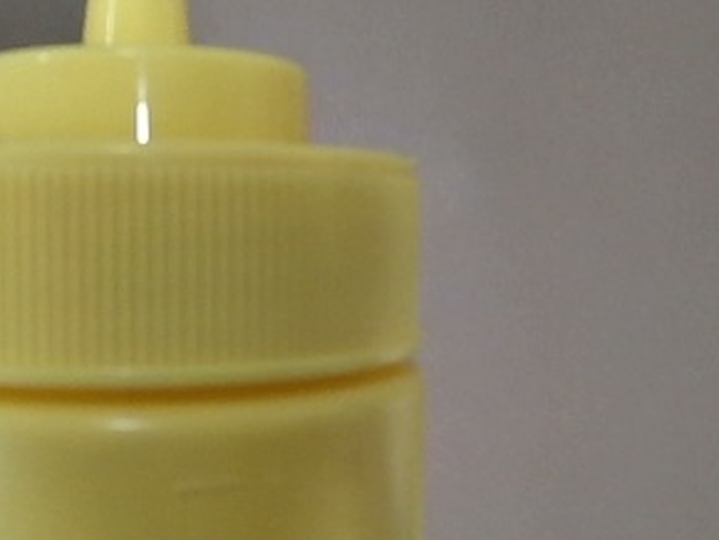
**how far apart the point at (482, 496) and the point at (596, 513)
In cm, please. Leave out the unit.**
5.1

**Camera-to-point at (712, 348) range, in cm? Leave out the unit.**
42.4

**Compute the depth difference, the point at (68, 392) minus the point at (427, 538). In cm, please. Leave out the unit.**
-33.5

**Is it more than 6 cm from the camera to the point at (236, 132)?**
Yes

